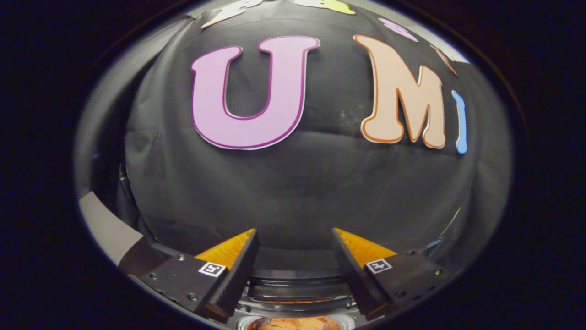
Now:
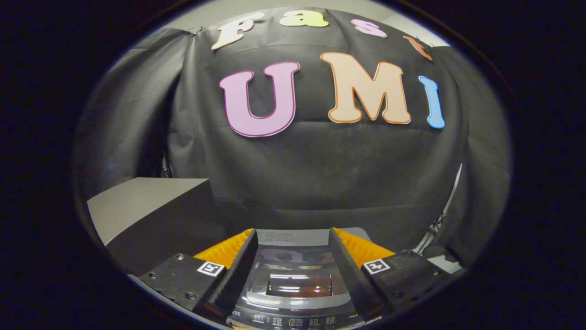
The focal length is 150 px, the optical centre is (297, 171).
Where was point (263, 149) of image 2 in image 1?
[242, 169]
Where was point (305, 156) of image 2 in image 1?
[307, 187]
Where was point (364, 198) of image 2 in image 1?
[373, 237]
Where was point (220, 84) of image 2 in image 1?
[193, 65]
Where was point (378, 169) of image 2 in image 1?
[400, 205]
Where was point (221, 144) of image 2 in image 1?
[184, 155]
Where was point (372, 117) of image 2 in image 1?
[413, 137]
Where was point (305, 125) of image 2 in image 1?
[316, 138]
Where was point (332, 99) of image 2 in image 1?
[366, 102]
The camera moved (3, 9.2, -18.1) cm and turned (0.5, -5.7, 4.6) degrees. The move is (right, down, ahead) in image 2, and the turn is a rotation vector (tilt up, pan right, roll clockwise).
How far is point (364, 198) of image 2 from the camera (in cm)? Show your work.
Match in image 1: (373, 237)
Lens distortion: too large to triangulate
Depth ≈ 51.8 cm
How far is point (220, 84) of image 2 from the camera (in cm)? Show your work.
Match in image 1: (193, 65)
Lens distortion: too large to triangulate
Depth ≈ 40.8 cm
